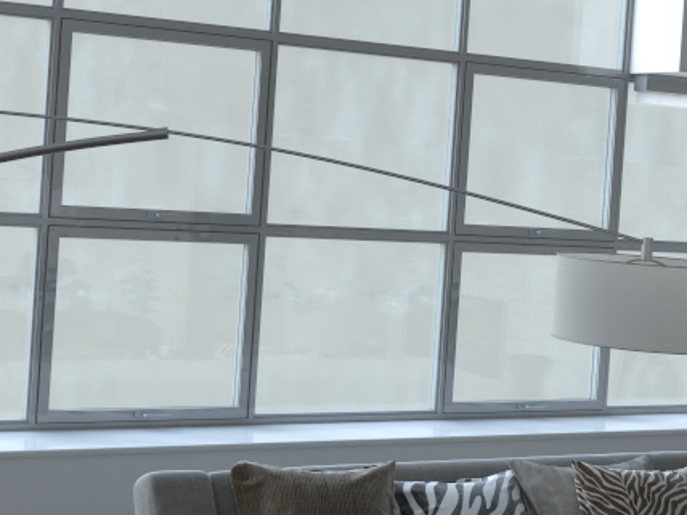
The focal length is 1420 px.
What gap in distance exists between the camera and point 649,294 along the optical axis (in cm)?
334

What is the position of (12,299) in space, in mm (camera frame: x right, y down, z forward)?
(-4664, 590, 19857)

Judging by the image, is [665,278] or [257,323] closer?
[665,278]

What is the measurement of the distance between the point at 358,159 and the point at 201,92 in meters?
3.19

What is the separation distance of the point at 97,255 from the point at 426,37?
7.95m

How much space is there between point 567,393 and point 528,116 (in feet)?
17.1

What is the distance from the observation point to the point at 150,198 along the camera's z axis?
849 inches

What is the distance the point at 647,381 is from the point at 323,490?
24465mm

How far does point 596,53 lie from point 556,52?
2.53 feet

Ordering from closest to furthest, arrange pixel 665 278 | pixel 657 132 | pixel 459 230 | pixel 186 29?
pixel 665 278 < pixel 186 29 < pixel 459 230 < pixel 657 132

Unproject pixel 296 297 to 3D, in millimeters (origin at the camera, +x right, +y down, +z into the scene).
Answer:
(-746, 622, 22323)

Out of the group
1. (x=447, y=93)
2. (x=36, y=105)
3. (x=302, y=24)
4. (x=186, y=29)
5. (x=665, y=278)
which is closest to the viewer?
(x=665, y=278)

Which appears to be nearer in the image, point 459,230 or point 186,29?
point 186,29

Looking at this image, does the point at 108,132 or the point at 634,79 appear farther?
the point at 108,132

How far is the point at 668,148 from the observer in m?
27.8

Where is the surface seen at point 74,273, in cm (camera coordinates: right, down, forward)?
(-387, 23, 2037)

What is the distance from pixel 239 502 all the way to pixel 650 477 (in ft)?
4.65

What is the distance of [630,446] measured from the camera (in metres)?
6.31

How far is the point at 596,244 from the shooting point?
6538mm

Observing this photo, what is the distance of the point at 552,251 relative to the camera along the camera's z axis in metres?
6.41

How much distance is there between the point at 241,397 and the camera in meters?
5.70

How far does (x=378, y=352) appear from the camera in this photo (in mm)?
24643

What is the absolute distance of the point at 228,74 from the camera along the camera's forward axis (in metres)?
22.8
